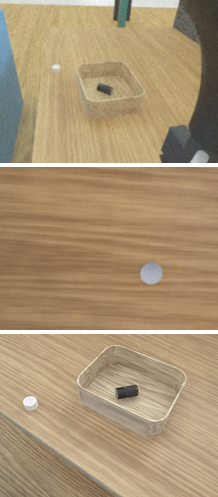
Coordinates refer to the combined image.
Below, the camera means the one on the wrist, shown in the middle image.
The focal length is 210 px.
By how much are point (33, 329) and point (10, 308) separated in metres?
0.034

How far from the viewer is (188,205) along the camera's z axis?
208 mm

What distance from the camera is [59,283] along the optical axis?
0.222 metres

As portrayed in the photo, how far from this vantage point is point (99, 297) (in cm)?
22.3

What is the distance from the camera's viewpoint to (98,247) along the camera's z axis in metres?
0.216

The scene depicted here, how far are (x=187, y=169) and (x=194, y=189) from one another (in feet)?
0.070

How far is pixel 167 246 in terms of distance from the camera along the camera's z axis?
21.4 cm

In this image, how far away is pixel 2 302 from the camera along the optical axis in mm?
226

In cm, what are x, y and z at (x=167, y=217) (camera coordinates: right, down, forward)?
(6.0, -3.2, 21.0)

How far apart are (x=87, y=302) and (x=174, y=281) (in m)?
0.098

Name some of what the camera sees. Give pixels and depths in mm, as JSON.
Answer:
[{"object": "coin", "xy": [151, 273], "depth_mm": 217}]

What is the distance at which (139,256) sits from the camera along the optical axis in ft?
0.710

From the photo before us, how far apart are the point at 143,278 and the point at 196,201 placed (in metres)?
0.097

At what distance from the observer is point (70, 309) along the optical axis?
0.226m

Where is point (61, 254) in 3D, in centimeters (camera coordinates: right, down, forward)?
(-4.9, 0.6, 21.7)
